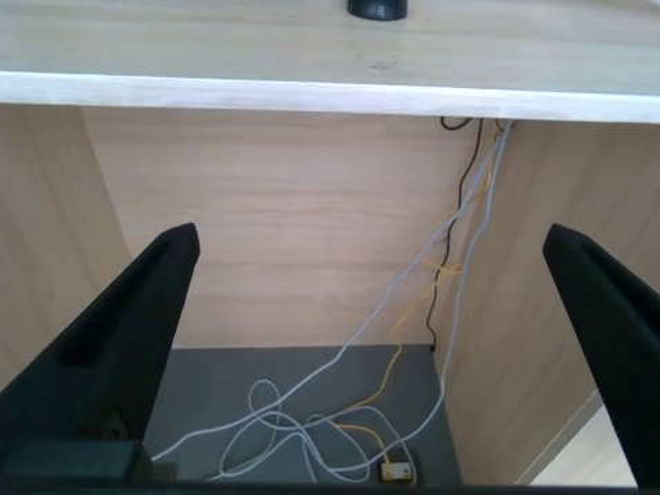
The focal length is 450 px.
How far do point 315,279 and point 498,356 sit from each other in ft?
1.415

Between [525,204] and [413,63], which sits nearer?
[413,63]

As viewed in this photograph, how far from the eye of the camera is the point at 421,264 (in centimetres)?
103.1

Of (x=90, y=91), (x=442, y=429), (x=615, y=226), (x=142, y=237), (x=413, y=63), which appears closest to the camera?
(x=90, y=91)

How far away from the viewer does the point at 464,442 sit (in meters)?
1.013

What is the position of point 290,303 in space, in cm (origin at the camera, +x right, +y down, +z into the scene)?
(-9.5, 13.6, 111.3)

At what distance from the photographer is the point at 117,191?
0.868 meters

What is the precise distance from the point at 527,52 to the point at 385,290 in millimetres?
827

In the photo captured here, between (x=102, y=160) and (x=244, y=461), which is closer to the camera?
(x=102, y=160)

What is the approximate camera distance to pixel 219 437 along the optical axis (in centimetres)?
107.4

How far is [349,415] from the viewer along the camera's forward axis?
1.109 meters

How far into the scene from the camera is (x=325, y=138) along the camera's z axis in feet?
2.676

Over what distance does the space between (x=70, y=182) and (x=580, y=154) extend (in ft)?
2.488

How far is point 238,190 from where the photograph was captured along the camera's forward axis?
88.2cm

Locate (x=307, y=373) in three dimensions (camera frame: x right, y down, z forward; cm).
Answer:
(-5.8, 32.5, 117.6)

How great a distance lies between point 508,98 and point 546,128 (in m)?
0.507

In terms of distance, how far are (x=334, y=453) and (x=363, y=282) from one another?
0.402 m

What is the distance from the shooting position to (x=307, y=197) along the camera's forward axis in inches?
35.44

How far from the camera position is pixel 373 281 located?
1.076 m

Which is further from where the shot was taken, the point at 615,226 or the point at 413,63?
the point at 615,226

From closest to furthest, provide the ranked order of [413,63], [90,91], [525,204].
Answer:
[90,91] < [413,63] < [525,204]

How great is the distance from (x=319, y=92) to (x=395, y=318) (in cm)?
97.4

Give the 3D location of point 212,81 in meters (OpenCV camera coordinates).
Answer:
(-0.061, -0.086, 0.238)
